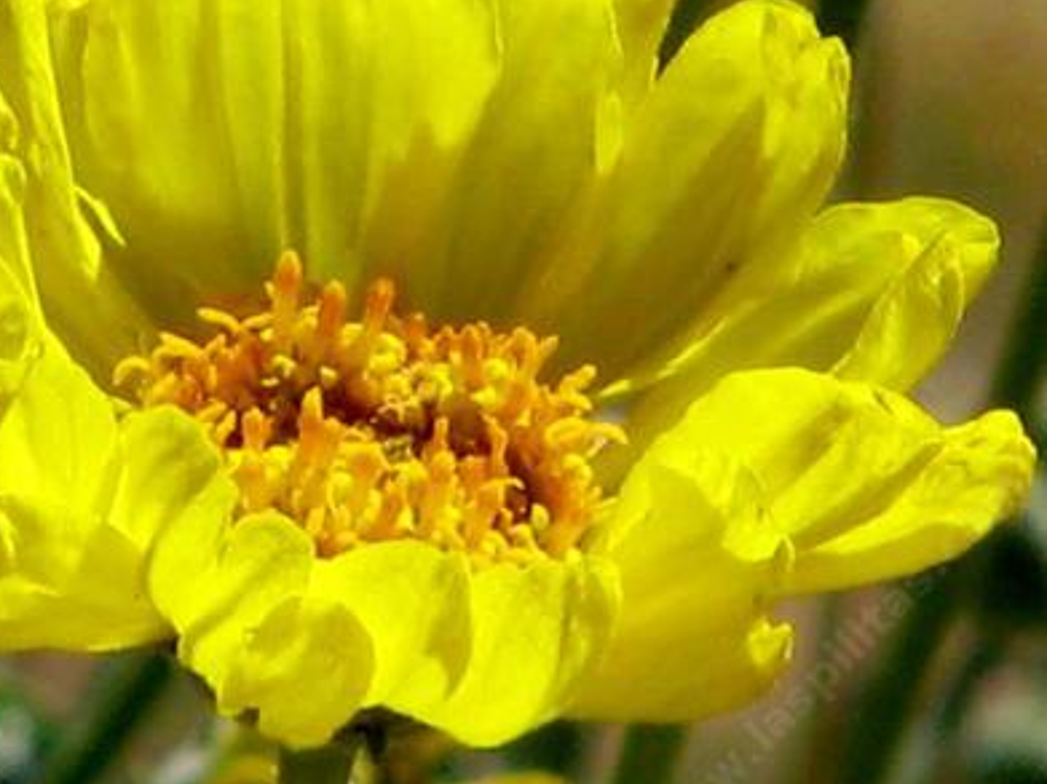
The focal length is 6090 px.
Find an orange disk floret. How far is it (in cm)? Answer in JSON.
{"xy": [389, 424], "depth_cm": 18.1}
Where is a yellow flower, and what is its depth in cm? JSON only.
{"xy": [405, 317], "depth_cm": 18.7}
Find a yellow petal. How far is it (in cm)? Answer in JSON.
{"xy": [266, 81], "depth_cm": 18.4}
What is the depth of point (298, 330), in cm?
18.3
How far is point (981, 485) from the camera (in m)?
0.163
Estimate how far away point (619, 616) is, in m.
0.160
